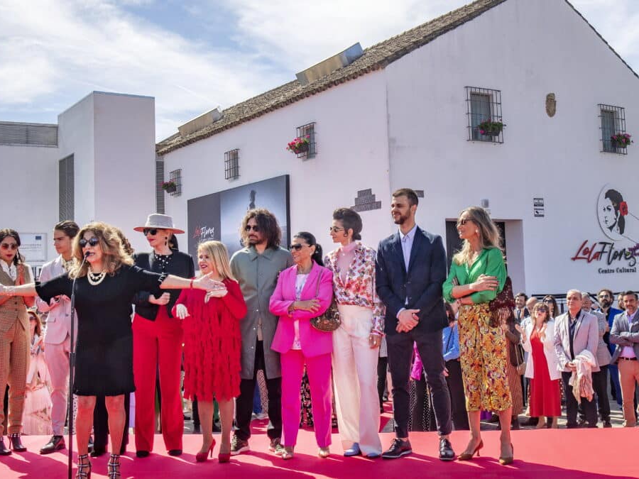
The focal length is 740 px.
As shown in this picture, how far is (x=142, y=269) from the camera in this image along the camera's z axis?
5.24 meters

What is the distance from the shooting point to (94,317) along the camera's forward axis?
16.4 ft

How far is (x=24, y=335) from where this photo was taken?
242 inches

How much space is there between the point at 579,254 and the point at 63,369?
12.4 m

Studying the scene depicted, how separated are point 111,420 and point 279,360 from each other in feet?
4.64

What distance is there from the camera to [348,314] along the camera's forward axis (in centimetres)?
569

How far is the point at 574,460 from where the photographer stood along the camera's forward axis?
216 inches

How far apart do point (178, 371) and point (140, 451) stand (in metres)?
0.68

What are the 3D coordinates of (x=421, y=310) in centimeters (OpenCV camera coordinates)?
(75, 52, 550)

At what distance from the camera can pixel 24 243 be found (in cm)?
2220

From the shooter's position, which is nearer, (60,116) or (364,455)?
(364,455)

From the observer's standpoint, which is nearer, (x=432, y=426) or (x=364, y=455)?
(x=364, y=455)

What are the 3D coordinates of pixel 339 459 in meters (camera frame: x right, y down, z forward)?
(0.15, 1.65, 5.59)

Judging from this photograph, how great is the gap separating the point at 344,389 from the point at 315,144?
1048cm

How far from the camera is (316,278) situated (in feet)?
18.7

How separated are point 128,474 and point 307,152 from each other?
1134 centimetres

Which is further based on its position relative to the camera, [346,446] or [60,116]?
[60,116]

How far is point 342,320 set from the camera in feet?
18.7

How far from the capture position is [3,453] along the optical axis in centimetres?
596

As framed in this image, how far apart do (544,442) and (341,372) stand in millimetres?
1867

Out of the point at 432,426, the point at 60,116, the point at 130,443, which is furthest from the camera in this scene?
the point at 60,116

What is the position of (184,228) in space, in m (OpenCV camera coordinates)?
(-3.86, -0.33, 21.31)

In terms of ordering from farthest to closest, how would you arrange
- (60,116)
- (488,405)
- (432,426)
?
(60,116) > (432,426) > (488,405)
